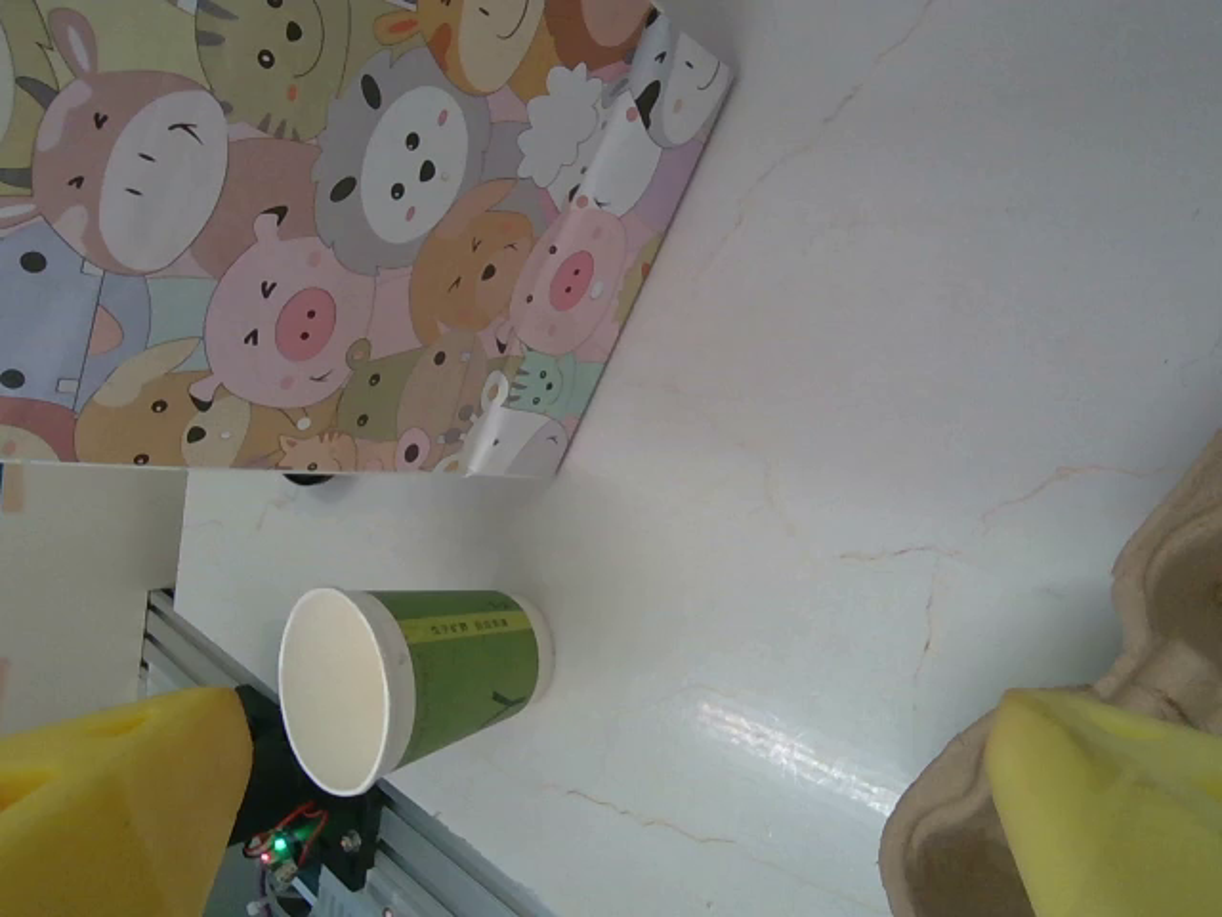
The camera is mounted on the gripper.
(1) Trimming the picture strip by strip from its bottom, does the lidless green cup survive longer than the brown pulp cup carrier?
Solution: yes
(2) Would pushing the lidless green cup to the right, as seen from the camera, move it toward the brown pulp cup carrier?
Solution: yes
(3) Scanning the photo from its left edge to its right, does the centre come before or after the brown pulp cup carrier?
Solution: before
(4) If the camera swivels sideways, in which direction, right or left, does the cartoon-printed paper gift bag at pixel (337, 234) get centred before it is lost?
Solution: left
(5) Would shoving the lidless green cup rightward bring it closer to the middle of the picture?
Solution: yes
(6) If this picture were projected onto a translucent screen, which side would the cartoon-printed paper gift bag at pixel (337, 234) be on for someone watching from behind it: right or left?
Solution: right
